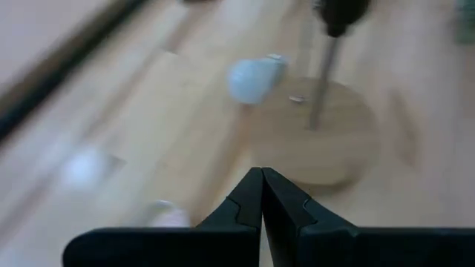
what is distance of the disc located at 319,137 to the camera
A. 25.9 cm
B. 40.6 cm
A
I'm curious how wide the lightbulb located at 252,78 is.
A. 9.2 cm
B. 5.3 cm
B
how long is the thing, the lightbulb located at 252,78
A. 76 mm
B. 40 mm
A
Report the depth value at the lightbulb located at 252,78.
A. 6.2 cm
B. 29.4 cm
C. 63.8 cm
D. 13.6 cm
B
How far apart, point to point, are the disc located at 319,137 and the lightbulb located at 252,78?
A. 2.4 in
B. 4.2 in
B
